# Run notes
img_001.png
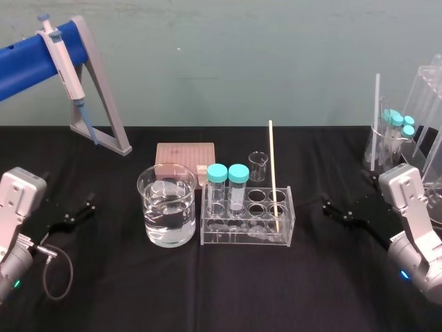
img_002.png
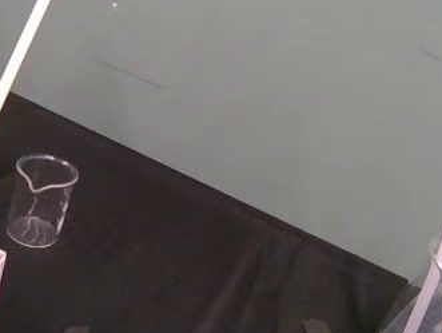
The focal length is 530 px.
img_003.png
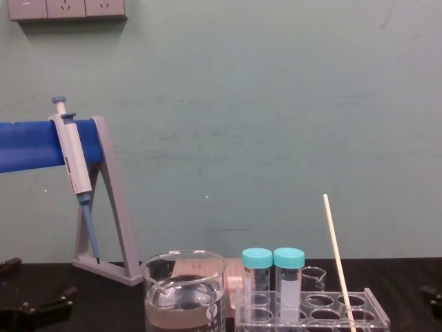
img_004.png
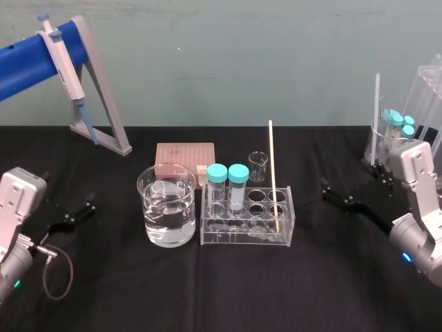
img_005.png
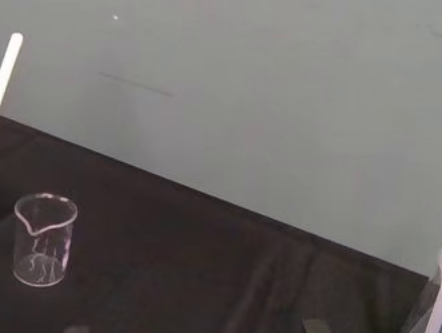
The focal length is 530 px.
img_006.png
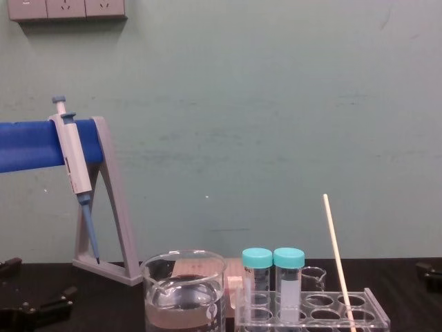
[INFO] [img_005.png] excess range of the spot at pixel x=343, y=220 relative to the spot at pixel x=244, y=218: 296 millimetres
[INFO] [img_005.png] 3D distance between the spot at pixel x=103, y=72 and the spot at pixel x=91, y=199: 388 millimetres
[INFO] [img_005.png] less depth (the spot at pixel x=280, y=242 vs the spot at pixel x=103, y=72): The spot at pixel x=280, y=242
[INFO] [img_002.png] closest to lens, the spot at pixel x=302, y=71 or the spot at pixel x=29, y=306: The spot at pixel x=29, y=306
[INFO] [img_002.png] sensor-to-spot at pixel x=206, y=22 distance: 722 millimetres
